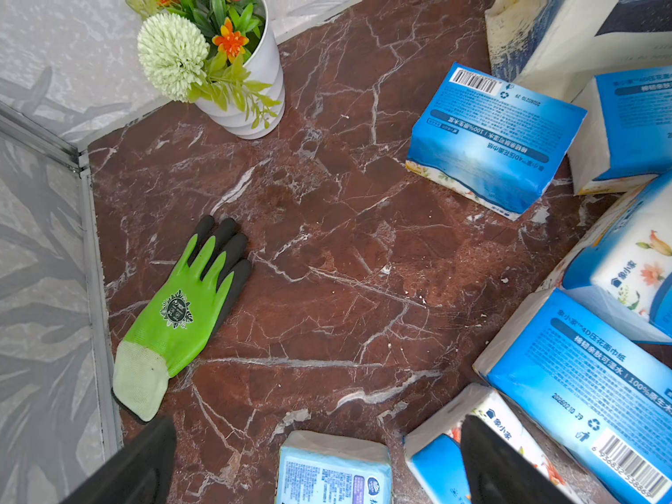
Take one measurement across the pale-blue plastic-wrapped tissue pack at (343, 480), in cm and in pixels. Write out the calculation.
Real span ≈ 9.9 cm
Opposite edges: (278, 480), (392, 481)
Span in pixels = sqrt((392 - 278)^2 + (481 - 480)^2) = 114 px
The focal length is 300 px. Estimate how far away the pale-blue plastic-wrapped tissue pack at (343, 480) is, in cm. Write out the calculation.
Distance = focal length * real span / span in pixels = 300 * 9.9 / 114 = 26.1 cm
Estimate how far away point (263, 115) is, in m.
0.299
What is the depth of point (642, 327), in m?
0.216
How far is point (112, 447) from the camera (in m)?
0.410
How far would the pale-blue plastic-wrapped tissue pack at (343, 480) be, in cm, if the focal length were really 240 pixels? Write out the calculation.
Distance = focal length * real span / span in pixels = 240 * 9.9 / 114 = 20.8 cm
